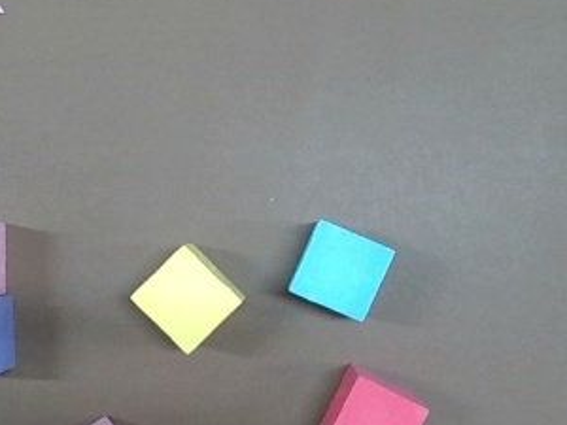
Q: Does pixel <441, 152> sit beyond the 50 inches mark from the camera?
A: nope
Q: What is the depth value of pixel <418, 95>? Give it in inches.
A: 24.0
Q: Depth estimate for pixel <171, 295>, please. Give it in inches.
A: 21.4
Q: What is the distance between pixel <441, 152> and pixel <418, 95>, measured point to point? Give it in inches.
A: 1.9
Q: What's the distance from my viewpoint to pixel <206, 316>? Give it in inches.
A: 21.4
